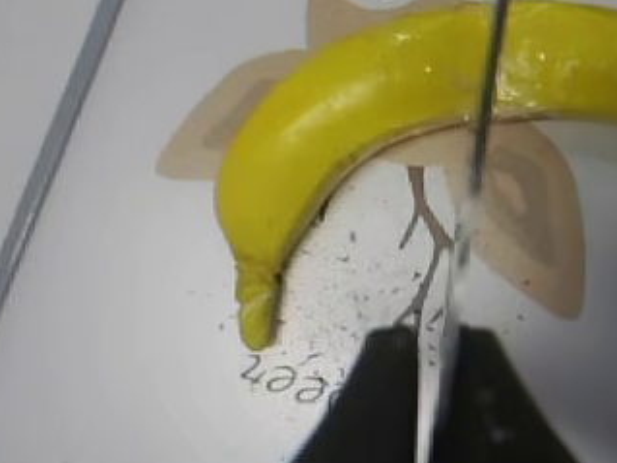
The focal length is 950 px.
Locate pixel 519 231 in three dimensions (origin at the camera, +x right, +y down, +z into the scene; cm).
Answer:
(6.3, 0.0, 28.1)

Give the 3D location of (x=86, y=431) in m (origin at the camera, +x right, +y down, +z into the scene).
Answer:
(-0.069, 0.062, 0.315)

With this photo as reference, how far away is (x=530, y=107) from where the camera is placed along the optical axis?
0.845 ft

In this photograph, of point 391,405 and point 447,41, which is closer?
point 391,405

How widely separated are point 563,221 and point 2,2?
7.83 inches

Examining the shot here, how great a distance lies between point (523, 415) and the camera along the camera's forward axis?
0.095 meters

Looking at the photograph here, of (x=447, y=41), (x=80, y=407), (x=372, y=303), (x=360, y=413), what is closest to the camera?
(x=360, y=413)

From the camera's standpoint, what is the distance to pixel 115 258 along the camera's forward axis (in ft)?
1.027

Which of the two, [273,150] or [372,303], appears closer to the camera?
[273,150]

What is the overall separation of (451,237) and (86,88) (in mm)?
129

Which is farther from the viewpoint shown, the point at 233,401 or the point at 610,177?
the point at 233,401

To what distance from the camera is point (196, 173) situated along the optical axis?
307 mm

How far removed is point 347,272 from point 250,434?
2.27 inches

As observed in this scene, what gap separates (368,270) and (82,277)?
9.3 centimetres

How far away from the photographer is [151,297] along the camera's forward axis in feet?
1.017

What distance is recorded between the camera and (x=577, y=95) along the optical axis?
252mm

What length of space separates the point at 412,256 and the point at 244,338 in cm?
5.6

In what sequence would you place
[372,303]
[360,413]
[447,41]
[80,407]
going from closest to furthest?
1. [360,413]
2. [447,41]
3. [372,303]
4. [80,407]

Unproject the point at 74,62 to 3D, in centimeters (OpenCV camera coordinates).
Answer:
(-7.6, -5.6, 32.0)

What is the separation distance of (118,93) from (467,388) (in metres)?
0.235

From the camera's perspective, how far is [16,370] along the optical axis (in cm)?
32.1

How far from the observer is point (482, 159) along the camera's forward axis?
28.3 cm

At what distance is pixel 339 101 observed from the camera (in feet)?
0.865
